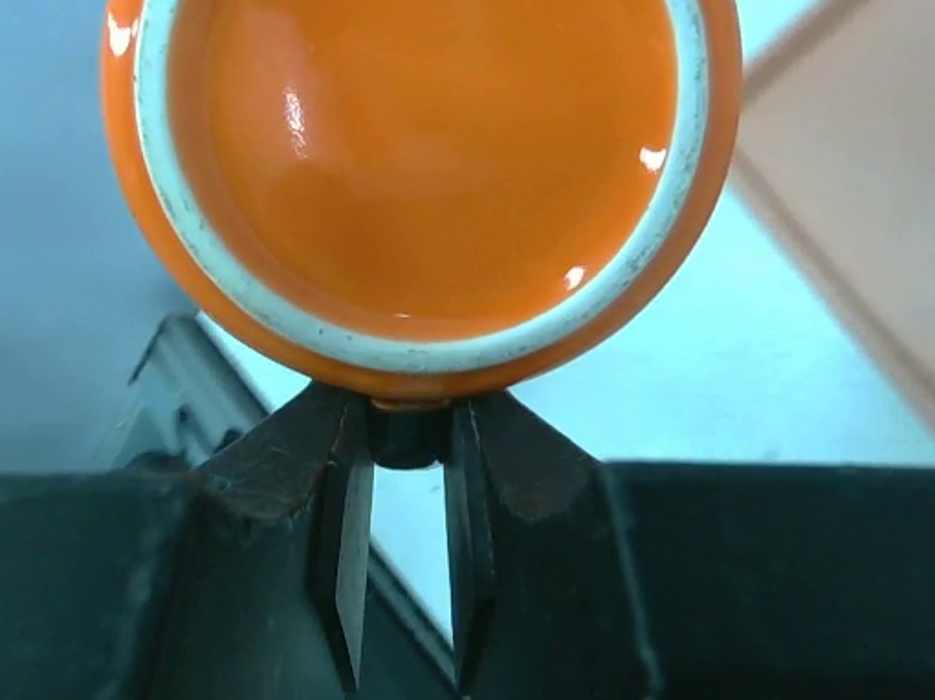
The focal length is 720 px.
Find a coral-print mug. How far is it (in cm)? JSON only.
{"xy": [422, 61], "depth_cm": 9.7}
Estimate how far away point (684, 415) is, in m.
0.411
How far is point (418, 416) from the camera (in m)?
0.108
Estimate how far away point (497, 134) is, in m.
0.098
